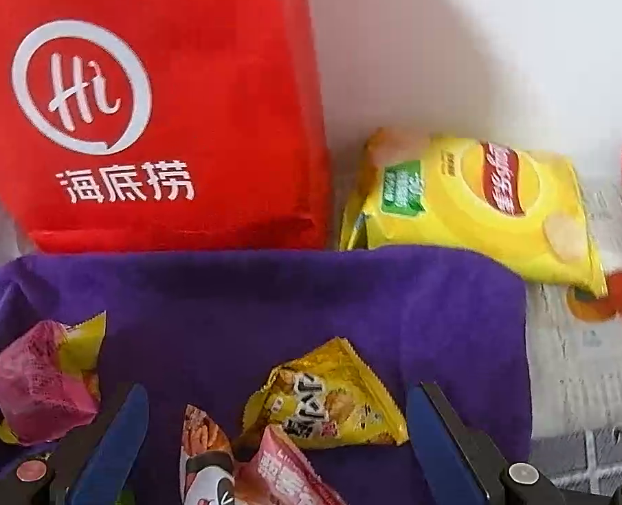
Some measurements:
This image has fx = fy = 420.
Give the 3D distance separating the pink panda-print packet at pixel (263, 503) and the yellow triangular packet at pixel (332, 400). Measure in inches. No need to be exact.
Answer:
I get 2 in.
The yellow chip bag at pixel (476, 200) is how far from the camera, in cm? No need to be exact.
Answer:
It's 26 cm away.
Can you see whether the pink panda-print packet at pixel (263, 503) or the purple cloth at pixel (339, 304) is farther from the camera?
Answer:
The purple cloth is further.
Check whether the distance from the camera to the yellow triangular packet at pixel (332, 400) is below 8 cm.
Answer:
no
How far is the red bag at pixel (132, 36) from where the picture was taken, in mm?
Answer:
Around 157 mm.
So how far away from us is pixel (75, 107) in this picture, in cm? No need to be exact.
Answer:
Looks like 19 cm.
